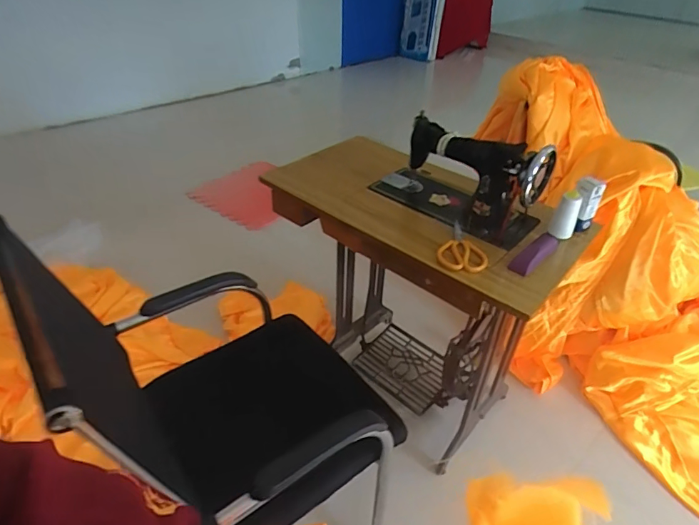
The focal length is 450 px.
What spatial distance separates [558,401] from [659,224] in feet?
2.182

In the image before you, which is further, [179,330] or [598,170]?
[179,330]

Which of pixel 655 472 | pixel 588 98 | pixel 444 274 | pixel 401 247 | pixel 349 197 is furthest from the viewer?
pixel 588 98

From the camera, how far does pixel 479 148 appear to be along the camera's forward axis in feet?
3.245

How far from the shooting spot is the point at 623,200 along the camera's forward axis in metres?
1.369

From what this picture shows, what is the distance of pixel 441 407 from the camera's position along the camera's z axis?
1414mm

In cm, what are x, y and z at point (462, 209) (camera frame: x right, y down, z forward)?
(28.5, -13.4, 112.7)

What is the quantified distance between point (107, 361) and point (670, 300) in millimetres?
1593

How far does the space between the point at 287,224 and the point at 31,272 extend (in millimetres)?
1539

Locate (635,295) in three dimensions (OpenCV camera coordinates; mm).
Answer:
(894, 104, 1401)

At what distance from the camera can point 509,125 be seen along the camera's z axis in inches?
64.41

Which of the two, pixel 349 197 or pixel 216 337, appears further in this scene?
pixel 216 337

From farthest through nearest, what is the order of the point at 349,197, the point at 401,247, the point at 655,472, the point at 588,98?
the point at 588,98
the point at 655,472
the point at 349,197
the point at 401,247

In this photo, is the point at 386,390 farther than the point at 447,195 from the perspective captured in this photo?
Yes

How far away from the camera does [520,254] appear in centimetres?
95.1

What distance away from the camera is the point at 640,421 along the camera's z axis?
1410 mm

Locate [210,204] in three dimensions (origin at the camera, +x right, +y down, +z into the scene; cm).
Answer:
(-75.2, -31.5, 242.6)

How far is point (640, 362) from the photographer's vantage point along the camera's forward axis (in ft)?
4.792

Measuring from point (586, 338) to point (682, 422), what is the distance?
14.03 inches

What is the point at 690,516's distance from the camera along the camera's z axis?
125.9cm

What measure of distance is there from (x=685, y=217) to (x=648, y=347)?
440 mm

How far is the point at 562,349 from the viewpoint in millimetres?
1623

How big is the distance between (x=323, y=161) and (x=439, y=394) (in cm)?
81.6
